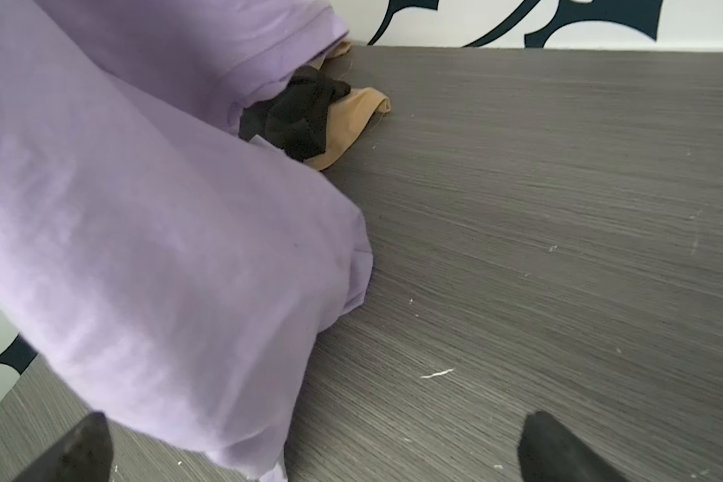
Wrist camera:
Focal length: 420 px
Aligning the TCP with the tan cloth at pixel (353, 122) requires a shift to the right.
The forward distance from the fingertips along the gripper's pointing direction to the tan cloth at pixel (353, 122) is 377 millimetres.
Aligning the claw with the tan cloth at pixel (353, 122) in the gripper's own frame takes 37 millimetres right and 55 millimetres down.
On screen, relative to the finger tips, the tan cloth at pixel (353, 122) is higher.
